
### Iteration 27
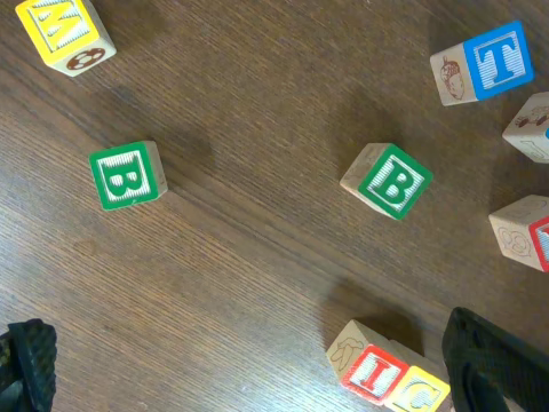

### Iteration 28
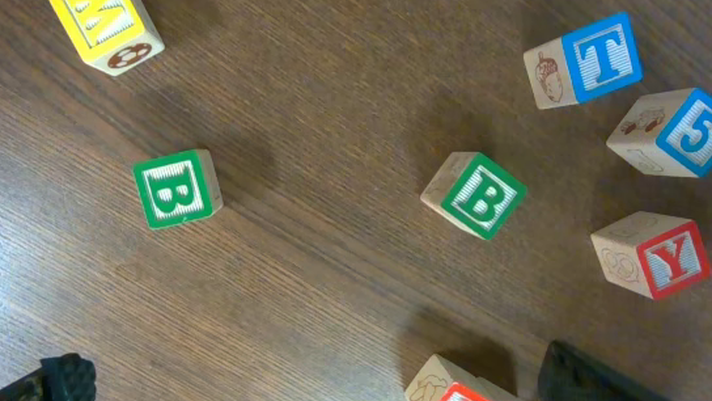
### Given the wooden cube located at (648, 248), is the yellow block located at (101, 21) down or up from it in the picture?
up

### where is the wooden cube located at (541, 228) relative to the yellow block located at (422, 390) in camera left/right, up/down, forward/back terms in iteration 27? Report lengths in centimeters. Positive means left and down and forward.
(-5.8, -9.5, -1.4)

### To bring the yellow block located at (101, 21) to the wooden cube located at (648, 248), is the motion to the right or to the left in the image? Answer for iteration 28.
right

